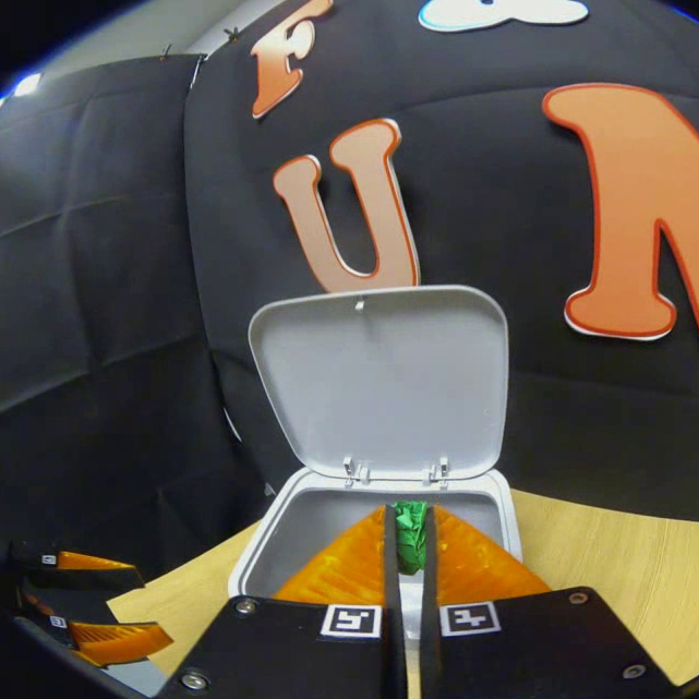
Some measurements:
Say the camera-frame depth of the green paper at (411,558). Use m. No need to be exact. 0.11 m
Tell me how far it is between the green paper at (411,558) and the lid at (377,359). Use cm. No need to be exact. 15 cm
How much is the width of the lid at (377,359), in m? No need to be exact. 0.18 m
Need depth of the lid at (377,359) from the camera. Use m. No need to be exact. 0.23 m
